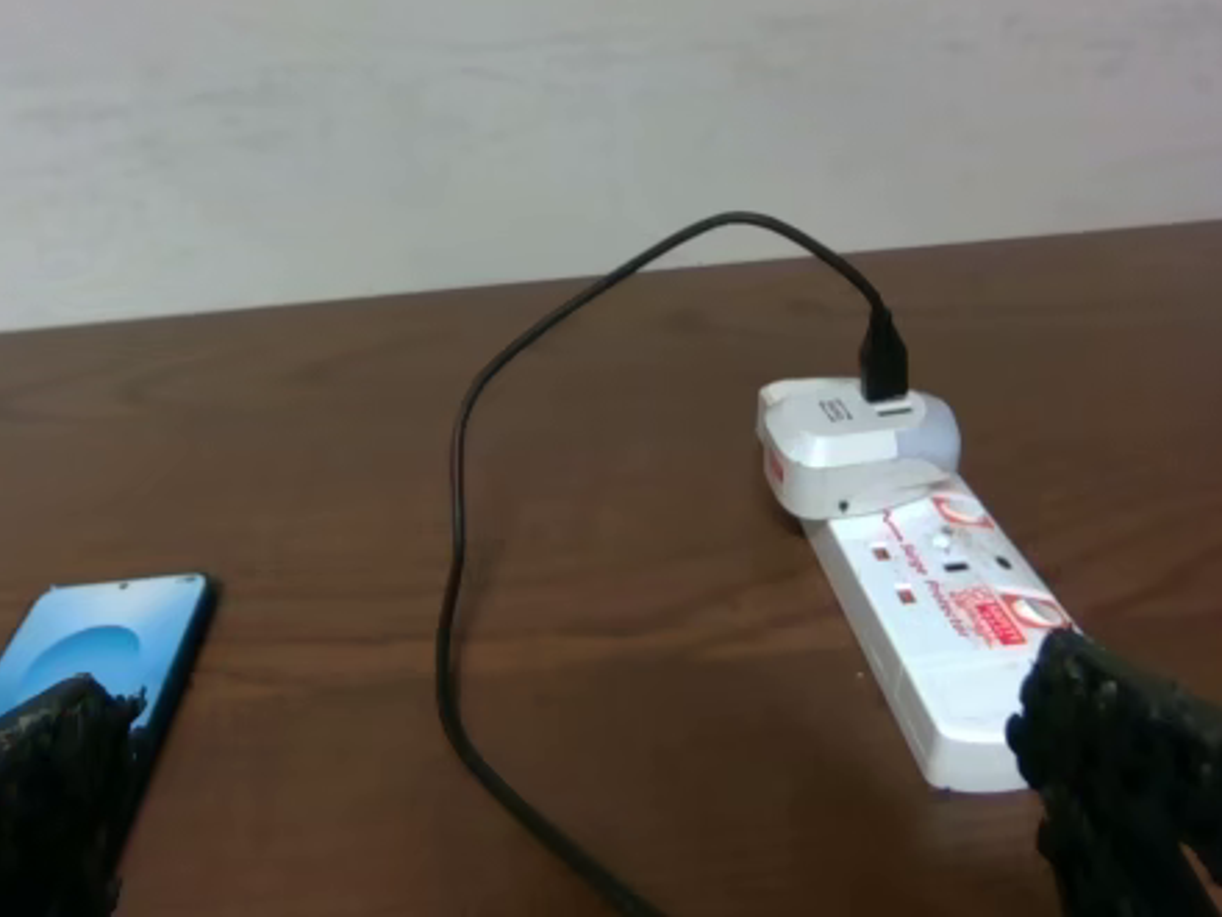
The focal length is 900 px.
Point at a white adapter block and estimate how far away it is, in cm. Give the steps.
Position in the image: (953, 612)
Opposite edges: (877, 673), (1047, 591)
Size in the image = √((1047 - 877)² + (673 - 591)²) = 189 px
Physical size ≈ 6.5 cm
Depth = focal length · physical size / size in the image = 900 · 6.5 / 189 = 31.0 cm
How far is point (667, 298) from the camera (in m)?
0.573
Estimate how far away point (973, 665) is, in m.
0.276
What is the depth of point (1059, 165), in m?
0.590
